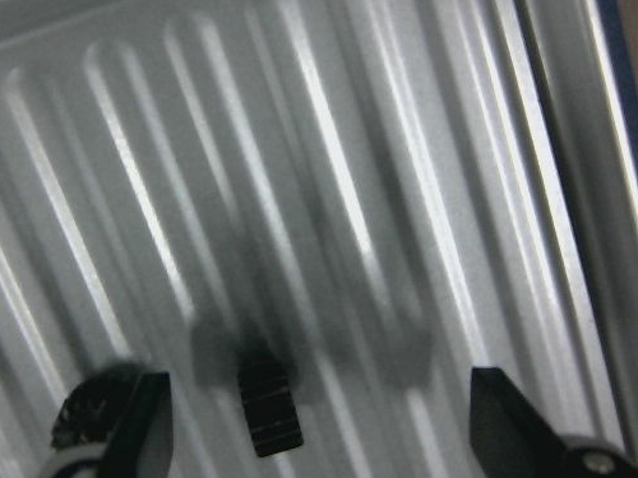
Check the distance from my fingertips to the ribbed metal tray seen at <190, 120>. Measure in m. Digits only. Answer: 0.080
